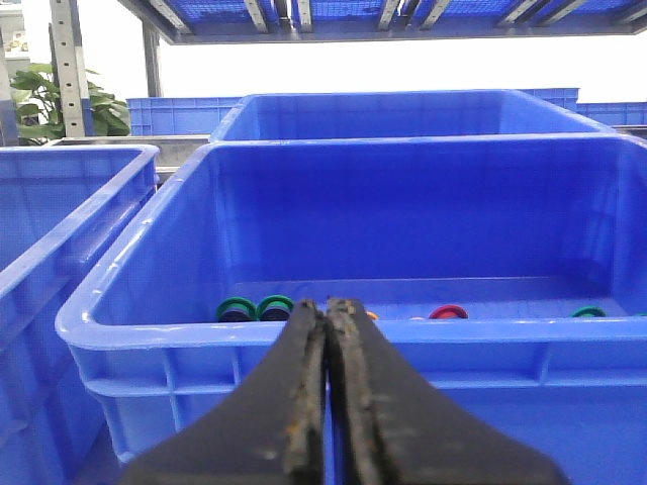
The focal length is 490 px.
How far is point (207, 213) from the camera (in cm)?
46.2
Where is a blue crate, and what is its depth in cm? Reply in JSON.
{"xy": [432, 113], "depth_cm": 81.0}
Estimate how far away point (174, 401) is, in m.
0.220
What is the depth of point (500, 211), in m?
0.520
